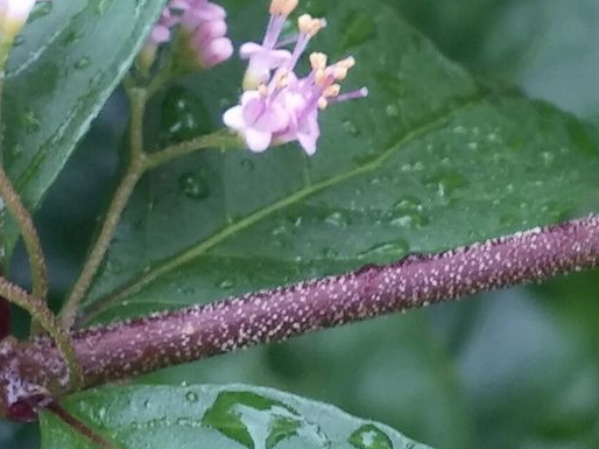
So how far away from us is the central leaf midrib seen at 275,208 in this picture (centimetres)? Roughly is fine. Roughly 14 cm.
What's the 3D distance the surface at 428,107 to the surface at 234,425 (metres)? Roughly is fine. About 0.03 m, straight-line.
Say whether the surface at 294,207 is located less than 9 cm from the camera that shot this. No.
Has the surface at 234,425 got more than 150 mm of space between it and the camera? No.
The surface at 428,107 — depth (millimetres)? About 143 mm from the camera.
